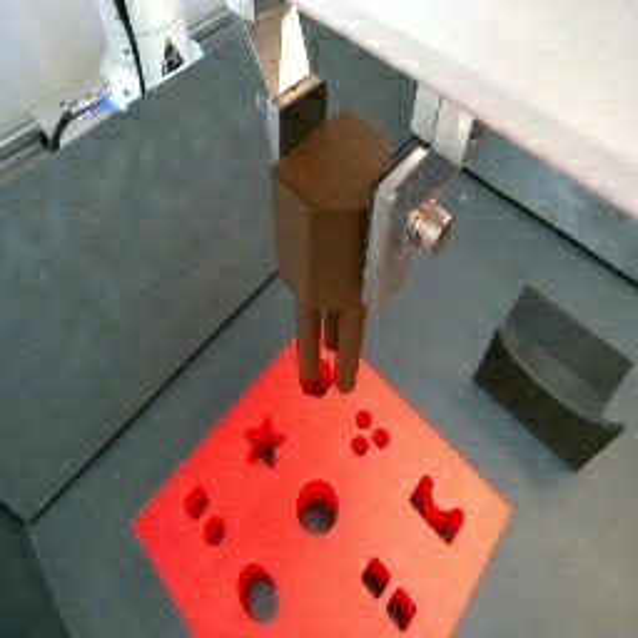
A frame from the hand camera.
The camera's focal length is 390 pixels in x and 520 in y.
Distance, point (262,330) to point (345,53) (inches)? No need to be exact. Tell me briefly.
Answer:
I get 11 inches.
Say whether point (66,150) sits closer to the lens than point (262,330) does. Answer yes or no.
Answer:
yes
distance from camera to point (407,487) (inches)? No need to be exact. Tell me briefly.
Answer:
13 inches.
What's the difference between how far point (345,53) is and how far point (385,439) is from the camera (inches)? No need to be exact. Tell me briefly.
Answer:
My estimate is 5 inches.
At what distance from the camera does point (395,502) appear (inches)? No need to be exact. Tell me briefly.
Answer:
Around 13 inches.
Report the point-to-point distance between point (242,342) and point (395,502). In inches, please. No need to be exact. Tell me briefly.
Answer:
Somewhere around 9 inches.
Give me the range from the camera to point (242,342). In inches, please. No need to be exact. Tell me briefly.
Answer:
Its depth is about 18 inches.
